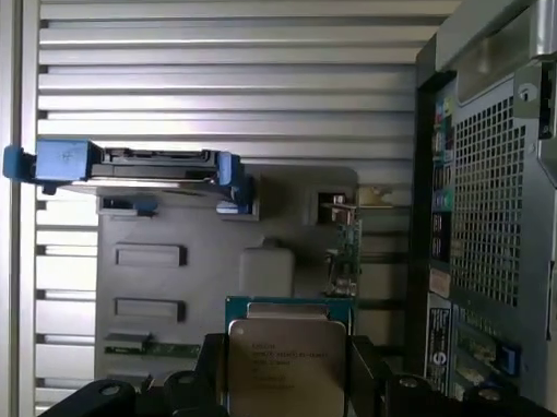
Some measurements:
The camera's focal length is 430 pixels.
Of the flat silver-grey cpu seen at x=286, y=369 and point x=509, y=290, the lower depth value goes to the flat silver-grey cpu seen at x=286, y=369.
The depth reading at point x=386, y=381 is 10.8 centimetres.
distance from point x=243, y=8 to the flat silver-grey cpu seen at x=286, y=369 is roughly 32.6 centimetres
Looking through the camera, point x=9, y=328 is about 36.2 centimetres away.
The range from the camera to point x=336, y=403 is 13.4 centimetres.
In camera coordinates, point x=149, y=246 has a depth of 34.9 centimetres.
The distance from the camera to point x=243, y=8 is 37.1 centimetres.
